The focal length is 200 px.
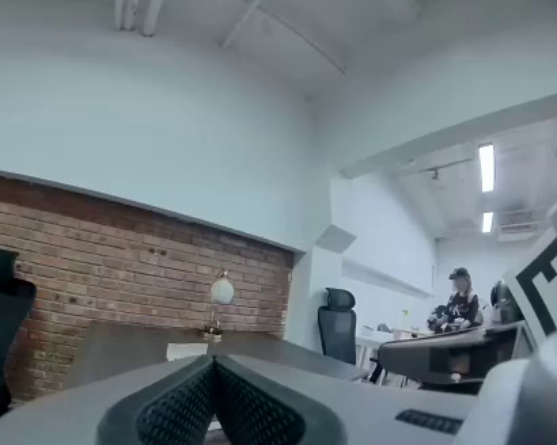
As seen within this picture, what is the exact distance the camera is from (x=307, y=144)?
201.8cm

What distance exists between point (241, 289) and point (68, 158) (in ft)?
4.374

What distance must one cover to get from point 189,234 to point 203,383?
4.055ft

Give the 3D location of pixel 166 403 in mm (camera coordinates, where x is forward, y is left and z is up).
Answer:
(46, 34, -62)

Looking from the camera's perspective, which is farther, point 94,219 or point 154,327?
point 154,327

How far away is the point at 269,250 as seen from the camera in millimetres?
1616

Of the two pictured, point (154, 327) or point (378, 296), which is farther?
point (378, 296)

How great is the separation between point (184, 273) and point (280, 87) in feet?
6.488

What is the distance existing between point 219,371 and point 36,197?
1.350 m

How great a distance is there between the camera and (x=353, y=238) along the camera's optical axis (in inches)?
72.83

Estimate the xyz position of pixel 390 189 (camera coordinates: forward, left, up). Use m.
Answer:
(3.424, -1.838, 0.566)

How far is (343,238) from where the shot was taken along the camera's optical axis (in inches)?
70.18

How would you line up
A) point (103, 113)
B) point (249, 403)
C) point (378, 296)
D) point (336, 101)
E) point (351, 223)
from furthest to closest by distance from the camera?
point (378, 296) > point (336, 101) > point (351, 223) > point (103, 113) > point (249, 403)

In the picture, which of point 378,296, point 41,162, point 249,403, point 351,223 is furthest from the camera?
point 378,296

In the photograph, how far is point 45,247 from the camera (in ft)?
1.998

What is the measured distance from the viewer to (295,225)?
65.44 inches

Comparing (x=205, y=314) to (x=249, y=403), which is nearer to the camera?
(x=249, y=403)

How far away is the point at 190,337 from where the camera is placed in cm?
91.3

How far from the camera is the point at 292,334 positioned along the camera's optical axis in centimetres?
152.1

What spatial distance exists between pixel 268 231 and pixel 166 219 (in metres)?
0.692

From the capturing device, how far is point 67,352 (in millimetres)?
553

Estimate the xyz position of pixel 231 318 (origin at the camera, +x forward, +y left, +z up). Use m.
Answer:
(1.280, 0.296, -0.654)

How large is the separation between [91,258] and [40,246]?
0.301 metres
